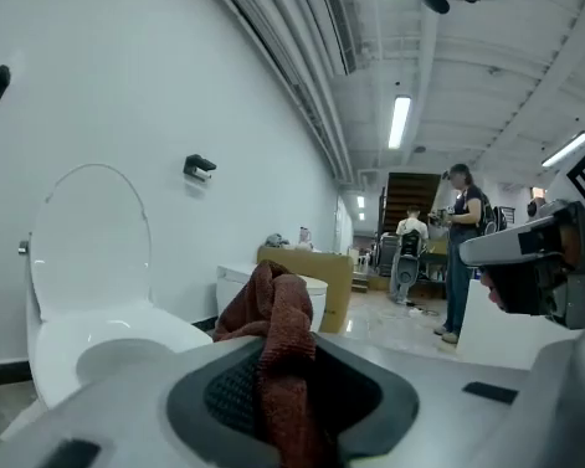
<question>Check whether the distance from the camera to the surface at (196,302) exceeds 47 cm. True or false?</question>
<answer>True</answer>
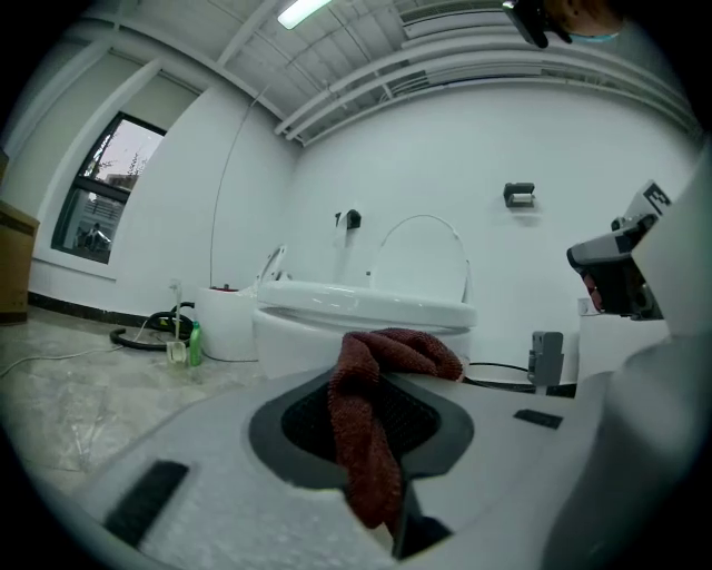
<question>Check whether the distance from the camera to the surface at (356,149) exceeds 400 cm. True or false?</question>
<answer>False</answer>
